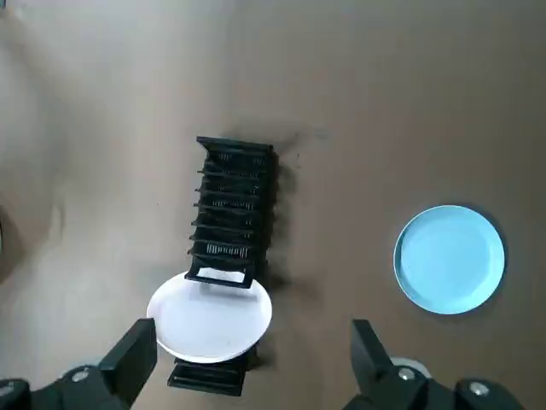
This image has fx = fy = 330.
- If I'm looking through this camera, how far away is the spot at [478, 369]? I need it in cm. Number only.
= 56.7
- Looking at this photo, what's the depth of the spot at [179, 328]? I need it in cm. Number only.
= 47.4
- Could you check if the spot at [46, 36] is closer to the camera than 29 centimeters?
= No.
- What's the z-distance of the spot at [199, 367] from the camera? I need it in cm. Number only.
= 53.2
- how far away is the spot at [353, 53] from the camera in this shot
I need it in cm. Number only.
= 56.7
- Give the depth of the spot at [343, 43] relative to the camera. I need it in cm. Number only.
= 56.7
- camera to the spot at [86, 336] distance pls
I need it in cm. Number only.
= 59.2
